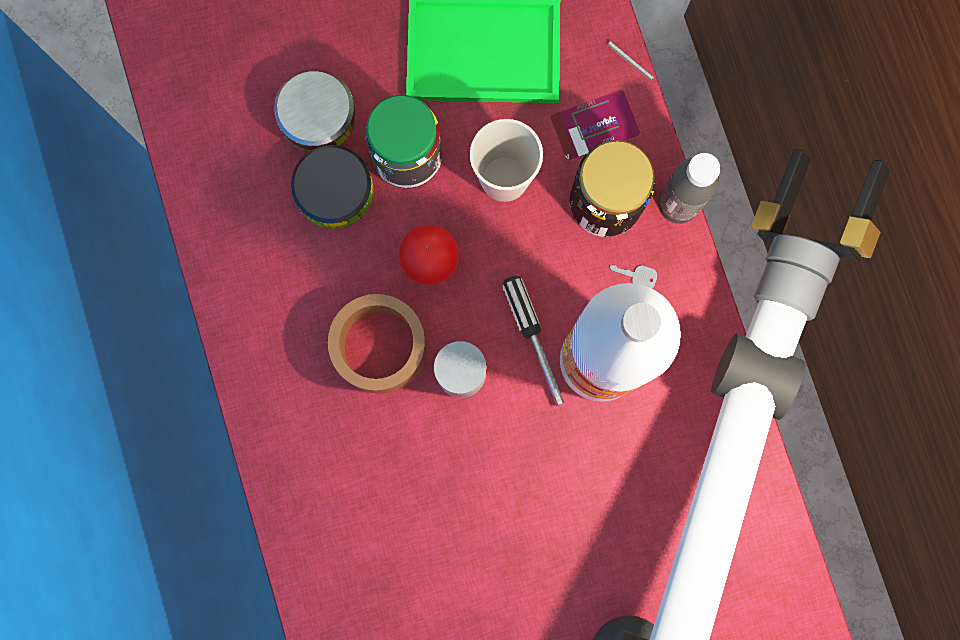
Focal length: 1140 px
If you measured straight from point <318, 117> to point <358, 38> with a ruler, what would you get, in meters? Round it. Number only.
=> 0.1
Estimate depth: point <318, 117>. (Unit: meters) Round it. Number only.
=> 1.2
Compute the depth of point <812, 281> in camera coordinates. (Unit: meters) Round it. Number only.
=> 1.1
How far does the camera sit from the can at <315, 109>, in meters? Round it. Number only.
=> 1.2
Please report the distance between the lens and point <358, 38>. (Unit: meters) Round it. Number only.
=> 1.3
So how far away from us is the jar at <404, 141> in this picture, in meters? Round it. Number only.
=> 1.1
